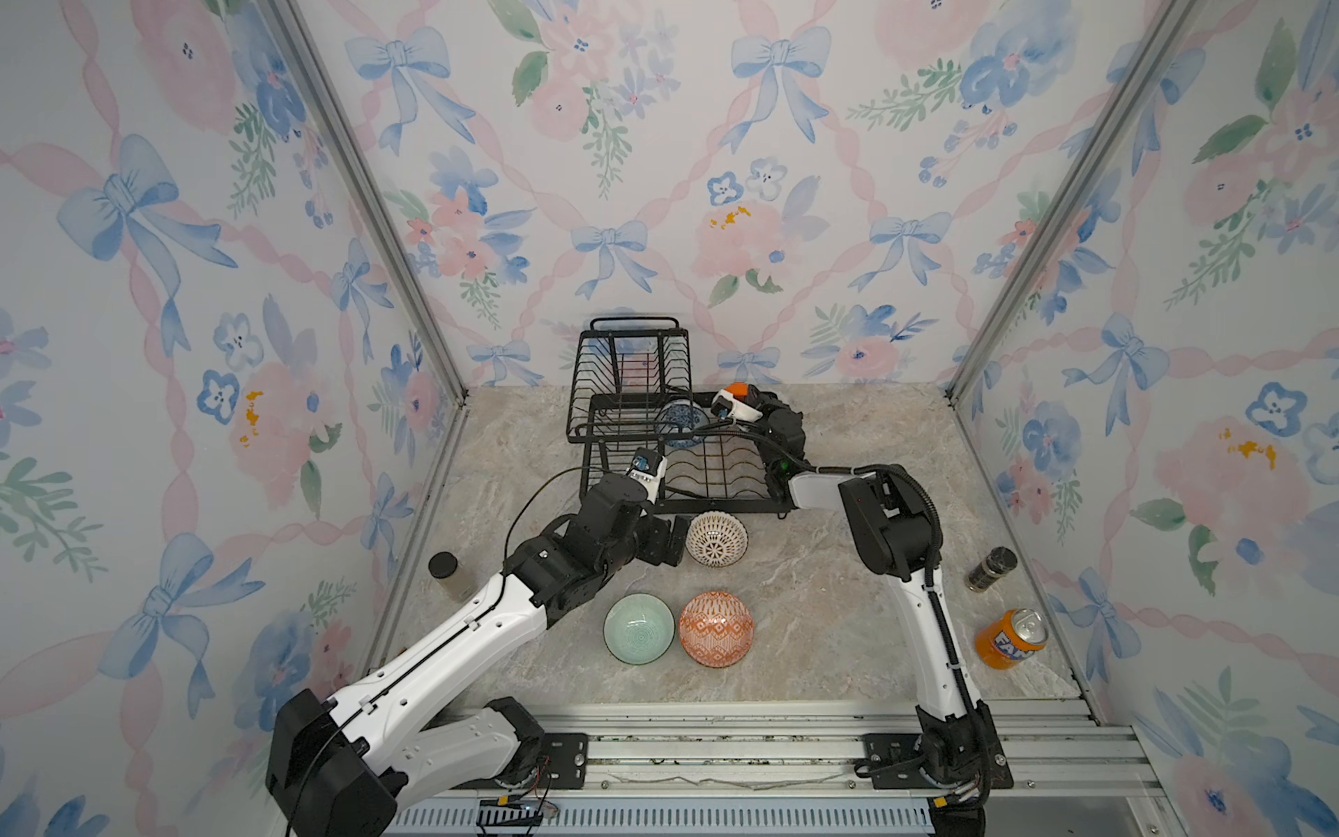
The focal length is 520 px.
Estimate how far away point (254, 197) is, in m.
0.660
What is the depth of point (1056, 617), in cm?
94.6
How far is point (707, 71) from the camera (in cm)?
78.8
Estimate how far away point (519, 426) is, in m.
1.164
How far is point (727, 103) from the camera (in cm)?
81.6
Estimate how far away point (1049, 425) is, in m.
0.972
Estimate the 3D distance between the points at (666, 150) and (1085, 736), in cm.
113.7
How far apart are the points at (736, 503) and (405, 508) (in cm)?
66.2
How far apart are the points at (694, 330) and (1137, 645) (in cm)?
91.5
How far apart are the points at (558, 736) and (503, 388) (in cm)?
77.2
